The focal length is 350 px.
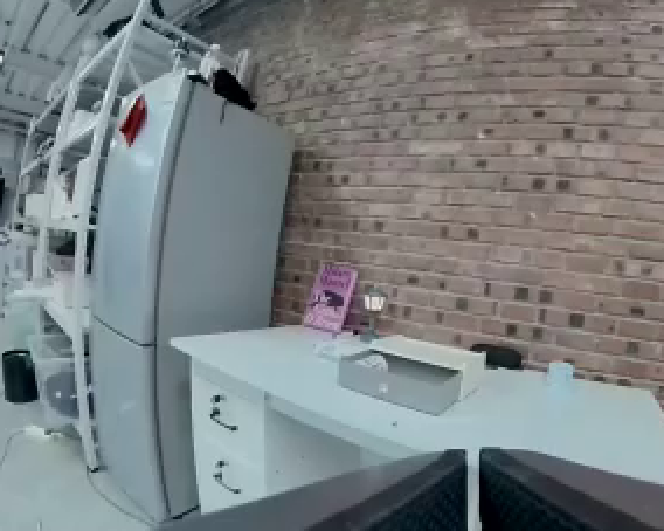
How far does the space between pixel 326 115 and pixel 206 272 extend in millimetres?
795

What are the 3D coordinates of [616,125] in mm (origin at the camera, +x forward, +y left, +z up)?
(790, -813, 455)

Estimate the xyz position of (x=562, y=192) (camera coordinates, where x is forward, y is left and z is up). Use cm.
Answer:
(88.9, -66.8, 23.3)

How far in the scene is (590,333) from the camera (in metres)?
0.808

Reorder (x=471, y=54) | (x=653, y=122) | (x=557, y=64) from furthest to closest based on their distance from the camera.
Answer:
(x=471, y=54), (x=557, y=64), (x=653, y=122)

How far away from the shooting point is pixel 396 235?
1.243 metres

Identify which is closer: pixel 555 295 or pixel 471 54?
pixel 555 295

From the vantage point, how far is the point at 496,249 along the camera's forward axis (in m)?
1.009

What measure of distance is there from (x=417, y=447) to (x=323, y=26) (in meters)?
1.815

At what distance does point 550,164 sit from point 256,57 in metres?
1.676

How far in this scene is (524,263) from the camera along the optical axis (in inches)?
37.38

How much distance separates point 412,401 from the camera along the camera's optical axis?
2.026 feet

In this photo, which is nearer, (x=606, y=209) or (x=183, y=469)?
(x=606, y=209)

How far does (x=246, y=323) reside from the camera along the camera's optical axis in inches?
55.98

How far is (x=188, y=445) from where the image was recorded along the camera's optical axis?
1.230 m

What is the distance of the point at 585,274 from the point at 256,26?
216.2 cm

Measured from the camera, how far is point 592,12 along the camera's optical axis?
0.841 metres

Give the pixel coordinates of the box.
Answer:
[405,370]
